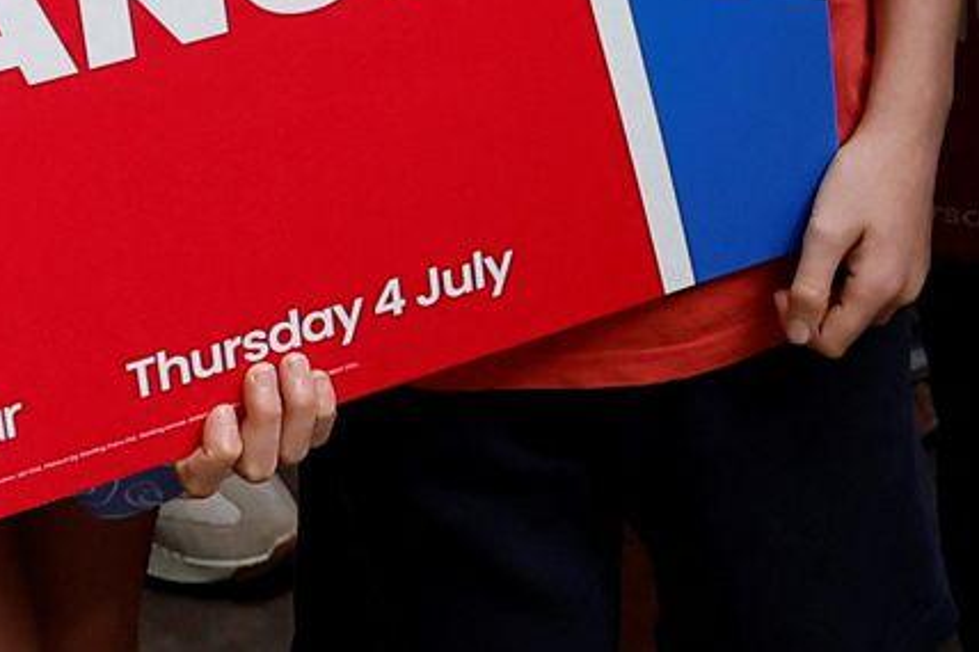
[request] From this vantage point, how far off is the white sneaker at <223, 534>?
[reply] approx. 244.7cm
